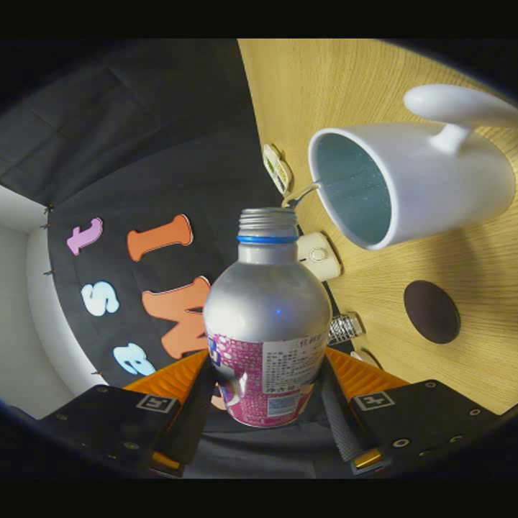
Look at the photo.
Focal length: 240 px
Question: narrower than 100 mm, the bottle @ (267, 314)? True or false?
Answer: True

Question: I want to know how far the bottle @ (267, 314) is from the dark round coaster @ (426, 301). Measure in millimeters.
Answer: From the bottle @ (267, 314) to the dark round coaster @ (426, 301) it is 248 mm.

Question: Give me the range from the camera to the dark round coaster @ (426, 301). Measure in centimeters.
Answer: The dark round coaster @ (426, 301) lies at roughly 23.5 cm from the camera.

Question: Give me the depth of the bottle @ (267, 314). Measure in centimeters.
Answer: From the viewpoint of this photo, the bottle @ (267, 314) is 9.6 cm away.

